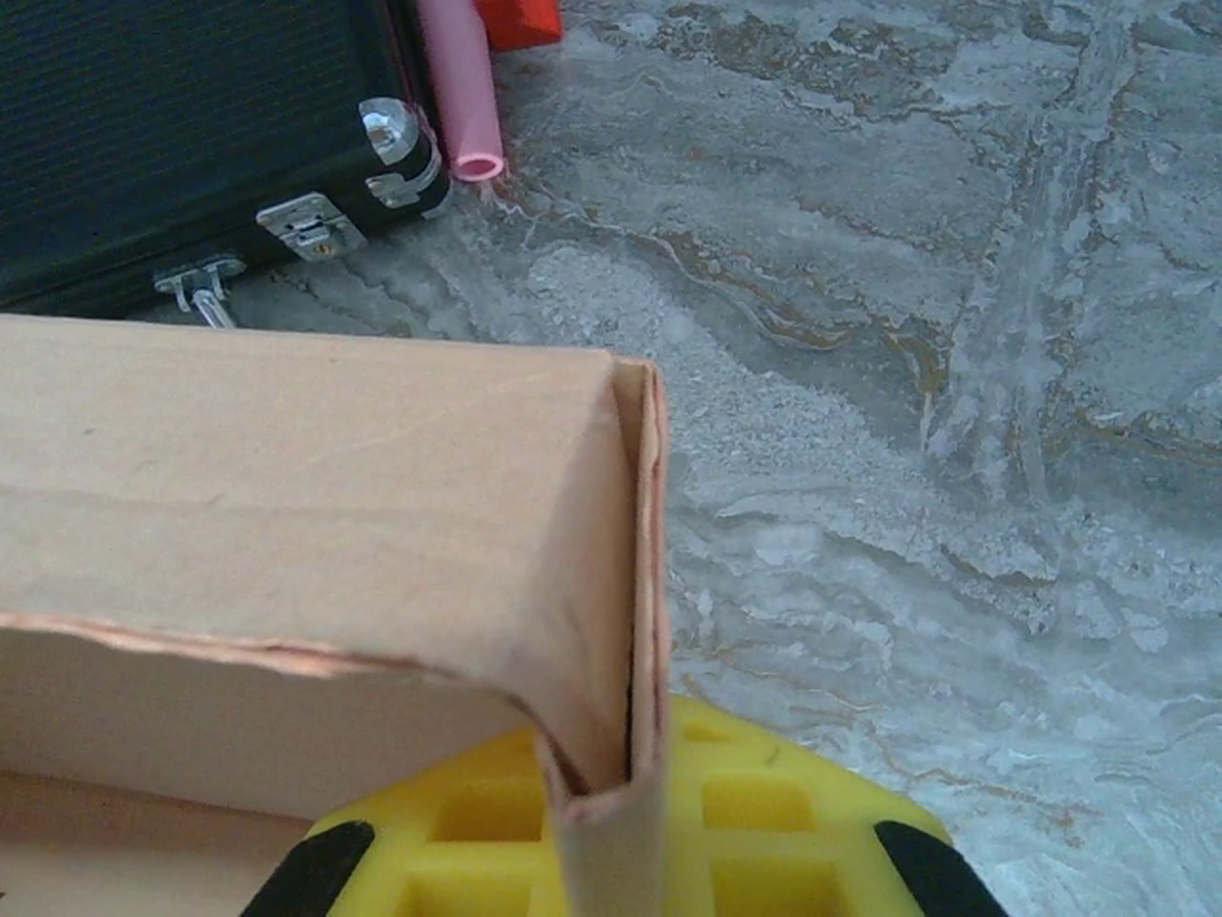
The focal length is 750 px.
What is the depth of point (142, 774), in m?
0.137
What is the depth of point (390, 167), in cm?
26.1
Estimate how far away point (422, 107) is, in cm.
27.3
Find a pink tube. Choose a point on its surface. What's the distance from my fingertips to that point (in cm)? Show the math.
Where the fingertips would meet: at (622, 741), depth: about 9.3 cm
Pink tube: at (455, 39), depth: about 29.4 cm
Forward = object depth - fingertip depth = 29.4 - 9.3 = 20.1 cm
Right of the fingertips: about -6.4 cm
Down from the fingertips: about -20.2 cm
Total distance = sqrt(forward^2 + right^2 + down^2) = sqrt(20.1^2 + (-6.4)^2 + (-20.2)^2) = 29.2 cm
